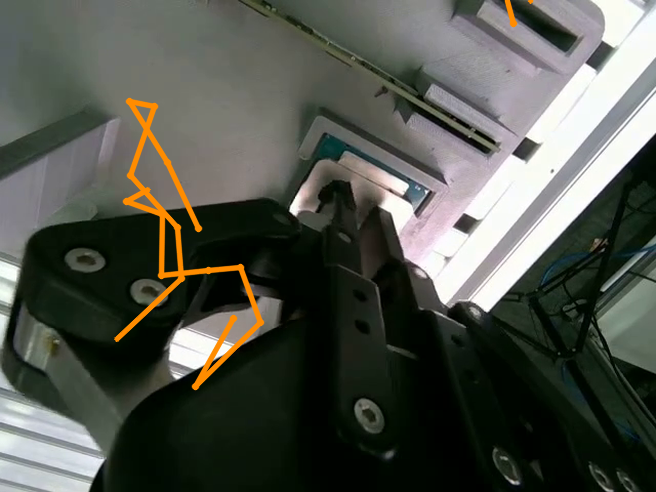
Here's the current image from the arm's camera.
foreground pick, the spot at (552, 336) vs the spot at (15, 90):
the spot at (15, 90)
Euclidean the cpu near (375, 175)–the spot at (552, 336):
98.5 centimeters
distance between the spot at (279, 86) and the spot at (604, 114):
12.6 centimeters
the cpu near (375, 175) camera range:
15.2 centimeters
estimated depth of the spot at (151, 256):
8.1 centimeters
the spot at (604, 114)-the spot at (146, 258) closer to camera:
the spot at (146, 258)
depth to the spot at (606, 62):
14.7 centimeters
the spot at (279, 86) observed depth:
15.0 centimeters
